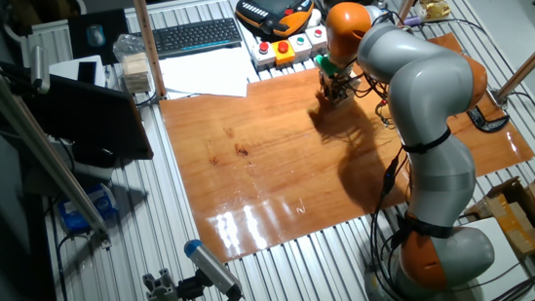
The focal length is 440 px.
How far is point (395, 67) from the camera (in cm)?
103.6
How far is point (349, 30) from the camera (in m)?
1.183
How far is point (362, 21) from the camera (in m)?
1.185
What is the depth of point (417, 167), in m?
0.966
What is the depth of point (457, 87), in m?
0.891
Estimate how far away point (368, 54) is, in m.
1.071
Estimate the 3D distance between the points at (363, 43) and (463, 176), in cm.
40.3
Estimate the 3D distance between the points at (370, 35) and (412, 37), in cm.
10.2
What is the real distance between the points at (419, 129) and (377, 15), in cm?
46.6
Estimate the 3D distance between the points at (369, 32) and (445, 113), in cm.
30.7
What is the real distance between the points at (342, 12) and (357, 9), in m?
0.043
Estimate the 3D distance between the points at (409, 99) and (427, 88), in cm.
4.0
